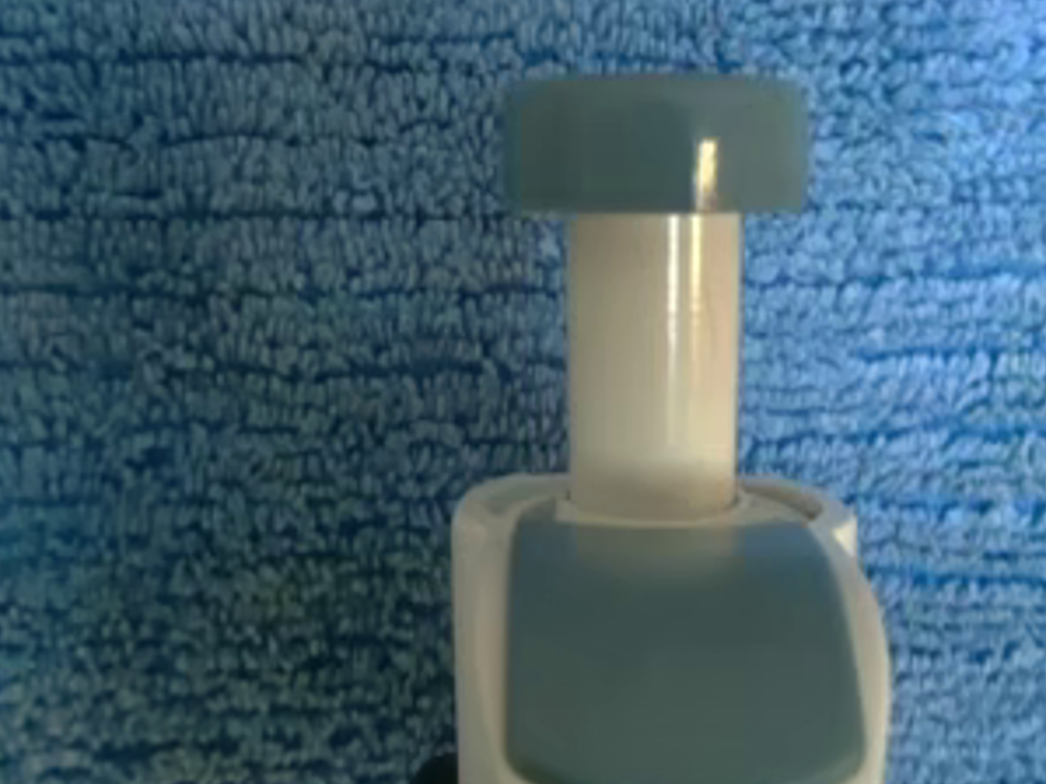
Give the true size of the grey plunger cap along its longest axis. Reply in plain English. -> 1.9 cm or so.
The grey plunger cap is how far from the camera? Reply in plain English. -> That's 6.9 cm.
